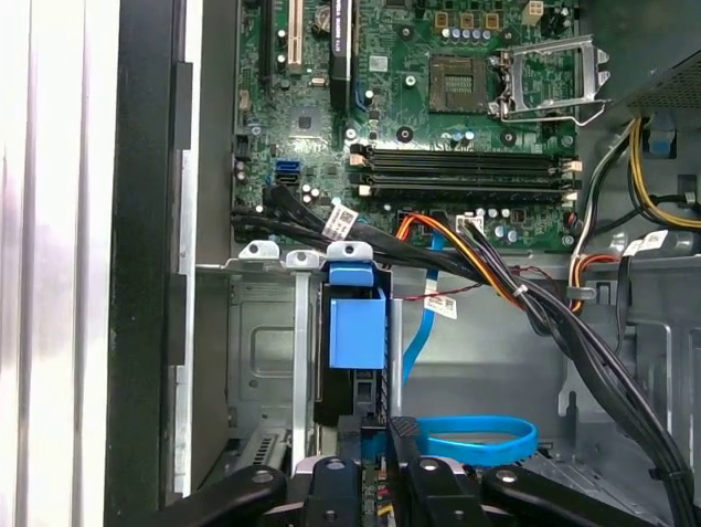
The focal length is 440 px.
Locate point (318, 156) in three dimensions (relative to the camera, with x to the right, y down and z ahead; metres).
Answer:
(-0.023, -0.075, 0.309)

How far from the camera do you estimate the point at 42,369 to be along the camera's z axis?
314 mm

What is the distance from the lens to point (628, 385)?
8.47 inches

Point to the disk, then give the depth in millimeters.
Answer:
[358,330], 165 millimeters

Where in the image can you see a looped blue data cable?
(477,441)

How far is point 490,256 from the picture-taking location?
0.261 m

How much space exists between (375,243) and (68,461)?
27.7cm

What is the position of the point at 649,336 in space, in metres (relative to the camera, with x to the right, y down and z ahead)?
(0.201, 0.049, 0.292)

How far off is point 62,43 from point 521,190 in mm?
350

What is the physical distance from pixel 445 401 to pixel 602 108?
231 millimetres

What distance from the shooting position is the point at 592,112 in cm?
29.9

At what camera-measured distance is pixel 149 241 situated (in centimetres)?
14.8

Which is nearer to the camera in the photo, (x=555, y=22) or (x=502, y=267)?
(x=502, y=267)

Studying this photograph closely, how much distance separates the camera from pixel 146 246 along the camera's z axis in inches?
5.80

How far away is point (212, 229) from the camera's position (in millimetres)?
241

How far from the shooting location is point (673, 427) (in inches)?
8.65

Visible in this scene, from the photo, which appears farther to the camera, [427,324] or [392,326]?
[427,324]

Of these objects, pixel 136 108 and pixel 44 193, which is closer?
pixel 136 108

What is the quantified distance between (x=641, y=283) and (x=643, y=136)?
14.5cm
